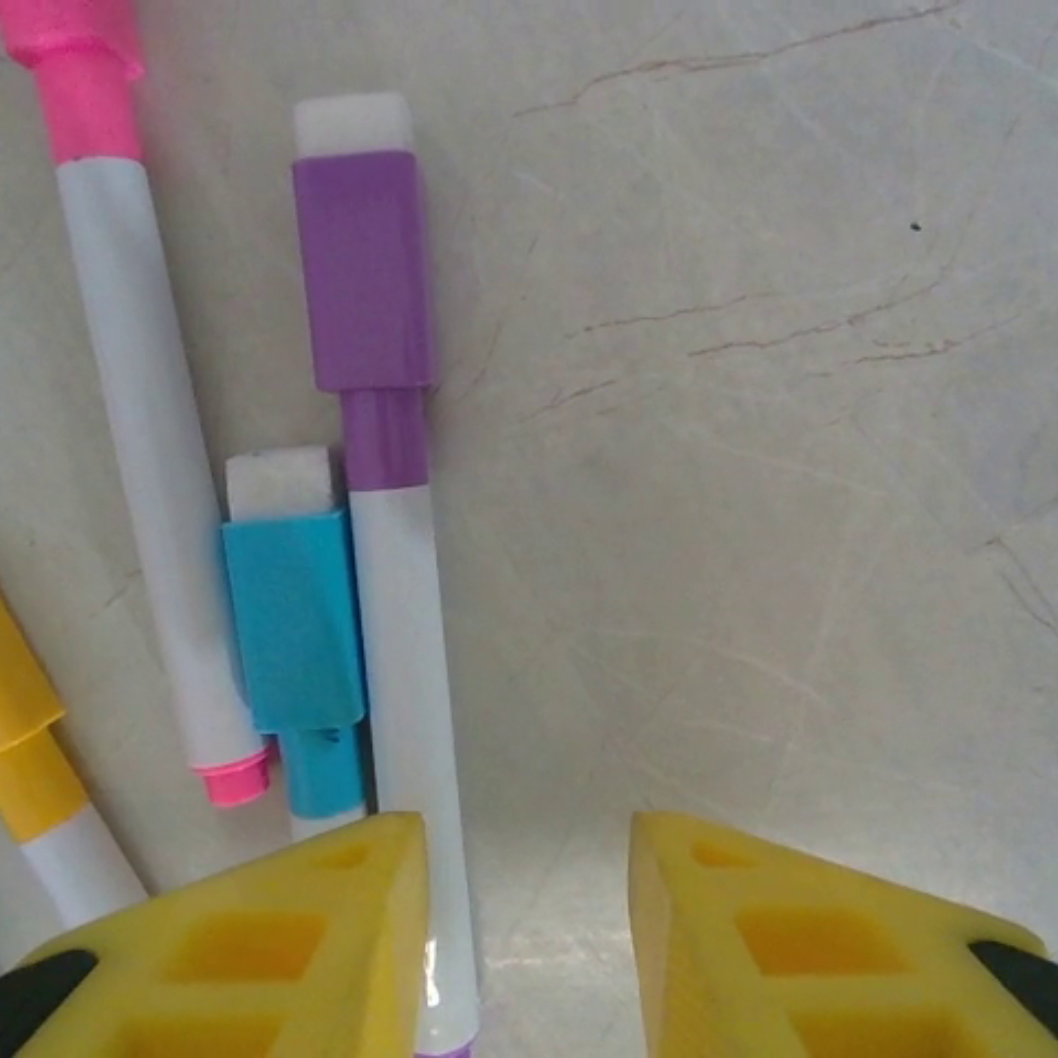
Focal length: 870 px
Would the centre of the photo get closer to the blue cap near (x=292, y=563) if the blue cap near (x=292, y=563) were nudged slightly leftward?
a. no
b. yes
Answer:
a.
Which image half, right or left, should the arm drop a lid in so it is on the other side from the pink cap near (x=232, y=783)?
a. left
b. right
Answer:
b.
